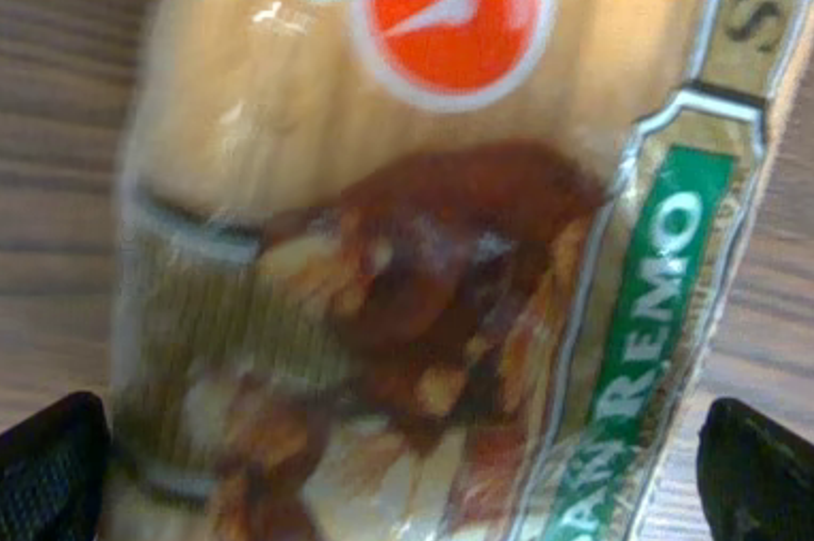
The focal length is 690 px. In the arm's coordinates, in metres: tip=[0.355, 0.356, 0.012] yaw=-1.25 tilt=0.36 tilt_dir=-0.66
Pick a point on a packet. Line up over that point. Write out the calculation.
Packet: at (486, 13)
Going straight down, the gripper lands at: (401, 432)
Gap right in the image ≈ 0.006 m
Gap up in the image ≈ 0.056 m
Image right, in the arm's axes = (cos(yaw), sin(yaw)) = (cos(-1.25), sin(-1.25)) = (0.315, -0.949)
Image up, in the arm's axes = (-sin(yaw), cos(yaw)) = (0.949, 0.315)
Move = gap right × image right + gap up × image up = 0.006 × (0.315, -0.949) + 0.056 × (0.949, 0.315) = (0.055, 0.012) m
Target = tip + move = (0.355, 0.356) + (0.055, 0.012) = (0.410, 0.368) m
Length of the move = √(0.055² + 0.012²) = 0.056 m
Already lined up (within 0.02 m)? 0.056 ≥ 0.02, so no
